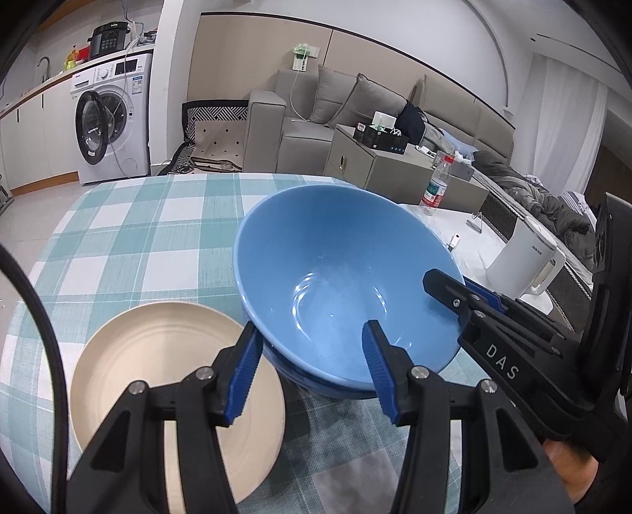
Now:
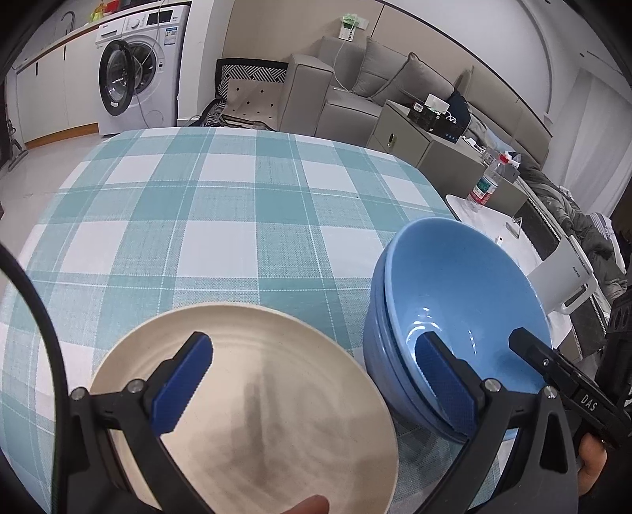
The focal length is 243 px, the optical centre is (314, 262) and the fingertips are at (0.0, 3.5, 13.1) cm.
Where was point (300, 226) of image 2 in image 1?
[233, 249]
